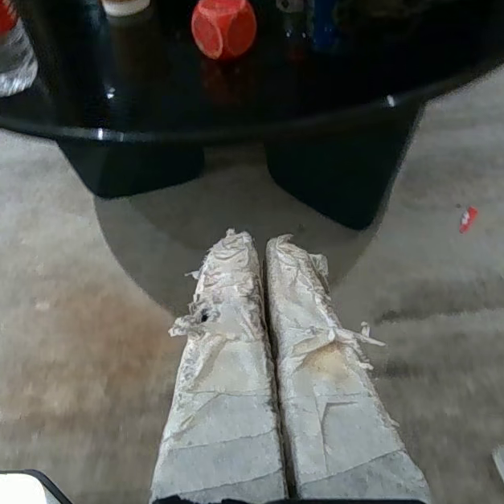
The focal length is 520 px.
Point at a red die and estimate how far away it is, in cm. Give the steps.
Pixel: (218, 47)
Opposite edges: (191, 26), (256, 26)
Span in the image = 256 − 191 = 65 px
Real span ≈ 6.6 cm
Depth = focal length × real span ÷ span in the image = 520 × 6.6 ÷ 65 = 52.8 cm
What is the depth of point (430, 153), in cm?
105.3
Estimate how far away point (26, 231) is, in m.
1.057
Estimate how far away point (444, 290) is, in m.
0.851
